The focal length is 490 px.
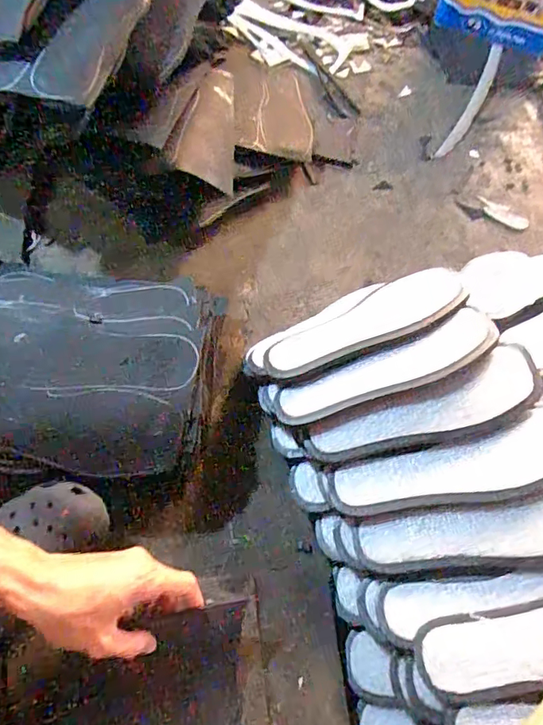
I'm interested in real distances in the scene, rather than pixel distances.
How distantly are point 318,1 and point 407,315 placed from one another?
844mm

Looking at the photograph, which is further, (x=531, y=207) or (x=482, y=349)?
(x=531, y=207)

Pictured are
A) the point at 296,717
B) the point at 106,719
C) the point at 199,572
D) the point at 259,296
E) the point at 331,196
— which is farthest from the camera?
the point at 331,196

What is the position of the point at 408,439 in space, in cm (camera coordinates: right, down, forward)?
(14.1, 8.0, 51.3)

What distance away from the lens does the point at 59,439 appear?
544mm

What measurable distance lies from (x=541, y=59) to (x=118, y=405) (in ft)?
3.48

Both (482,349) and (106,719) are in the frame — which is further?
(482,349)

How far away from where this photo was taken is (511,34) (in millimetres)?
976

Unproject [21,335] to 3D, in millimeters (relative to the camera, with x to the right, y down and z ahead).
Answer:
(-276, -30, 537)

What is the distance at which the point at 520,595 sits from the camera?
448mm

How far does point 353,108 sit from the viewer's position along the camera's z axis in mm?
870

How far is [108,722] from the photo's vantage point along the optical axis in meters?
0.41

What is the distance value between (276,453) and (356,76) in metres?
0.76

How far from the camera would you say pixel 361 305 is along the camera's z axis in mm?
582

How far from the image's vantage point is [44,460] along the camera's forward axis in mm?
537

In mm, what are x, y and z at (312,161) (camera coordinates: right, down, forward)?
(67, -332, 809)

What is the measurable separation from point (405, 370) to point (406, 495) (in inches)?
5.03

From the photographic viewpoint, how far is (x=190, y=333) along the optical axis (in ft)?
1.87

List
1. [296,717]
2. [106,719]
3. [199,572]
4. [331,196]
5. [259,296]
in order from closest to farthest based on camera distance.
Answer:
1. [106,719]
2. [296,717]
3. [199,572]
4. [259,296]
5. [331,196]

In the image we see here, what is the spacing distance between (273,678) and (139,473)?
0.25 meters

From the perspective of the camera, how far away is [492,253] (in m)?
0.76

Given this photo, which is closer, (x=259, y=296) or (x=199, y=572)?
(x=199, y=572)

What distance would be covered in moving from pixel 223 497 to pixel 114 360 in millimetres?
201
